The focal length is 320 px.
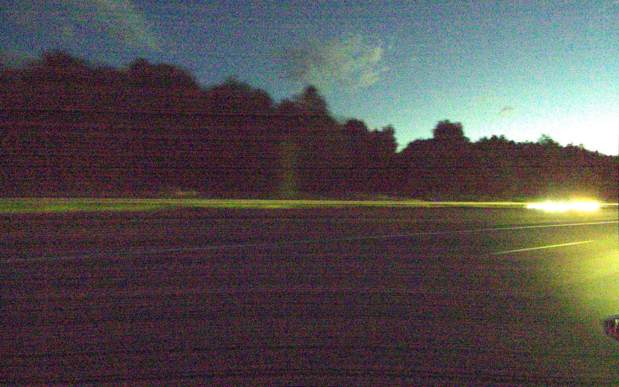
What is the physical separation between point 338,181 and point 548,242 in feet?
190

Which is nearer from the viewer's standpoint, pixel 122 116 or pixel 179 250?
pixel 179 250

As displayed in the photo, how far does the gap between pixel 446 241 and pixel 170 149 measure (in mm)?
47069

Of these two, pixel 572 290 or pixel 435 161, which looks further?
pixel 435 161

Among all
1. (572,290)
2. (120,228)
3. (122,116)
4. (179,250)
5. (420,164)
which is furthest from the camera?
(420,164)

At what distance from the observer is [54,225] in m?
7.71

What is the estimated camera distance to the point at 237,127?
55251 millimetres

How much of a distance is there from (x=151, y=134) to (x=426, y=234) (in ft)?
175

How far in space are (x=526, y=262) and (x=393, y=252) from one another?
9.74 feet

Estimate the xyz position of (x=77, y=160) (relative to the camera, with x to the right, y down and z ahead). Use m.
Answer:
(-32.80, -4.77, 44.49)

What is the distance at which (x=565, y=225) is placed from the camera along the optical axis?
17426 mm

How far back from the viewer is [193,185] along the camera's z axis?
51544 millimetres

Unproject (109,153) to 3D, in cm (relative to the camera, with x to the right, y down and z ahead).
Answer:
(-2921, -594, 4591)

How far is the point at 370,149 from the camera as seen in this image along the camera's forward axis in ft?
237

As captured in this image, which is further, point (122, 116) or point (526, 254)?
point (122, 116)

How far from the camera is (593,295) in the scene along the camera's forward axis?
496 centimetres

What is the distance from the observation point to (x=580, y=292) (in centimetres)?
516

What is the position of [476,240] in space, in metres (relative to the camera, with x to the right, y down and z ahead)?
(5.59, 1.45, 10.81)

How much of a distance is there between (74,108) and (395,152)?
62.6m

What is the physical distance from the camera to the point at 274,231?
34.4ft

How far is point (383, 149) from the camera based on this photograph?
73.8 metres

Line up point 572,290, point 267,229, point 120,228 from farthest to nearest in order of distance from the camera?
point 267,229 → point 120,228 → point 572,290

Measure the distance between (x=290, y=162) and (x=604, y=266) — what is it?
98.2 feet
